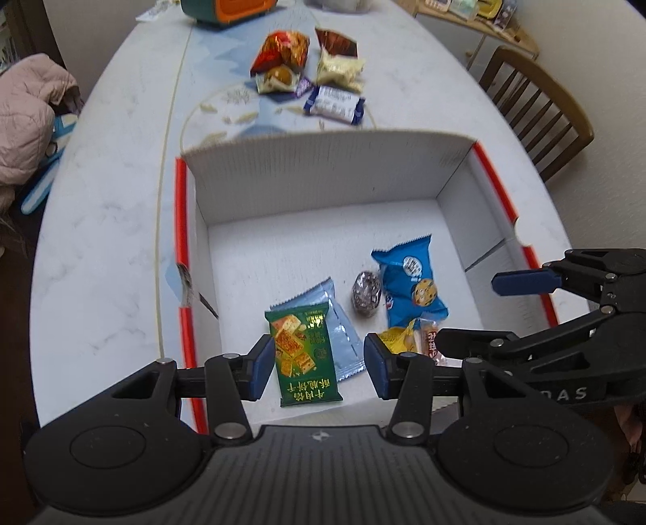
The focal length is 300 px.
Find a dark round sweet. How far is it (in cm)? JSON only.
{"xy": [365, 294], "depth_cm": 26.5}
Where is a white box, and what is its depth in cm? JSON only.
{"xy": [323, 177], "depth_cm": 27.9}
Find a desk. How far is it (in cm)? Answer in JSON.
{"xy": [108, 225], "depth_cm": 28.8}
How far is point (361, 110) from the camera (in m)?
0.389
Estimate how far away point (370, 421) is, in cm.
25.3
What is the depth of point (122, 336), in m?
0.248
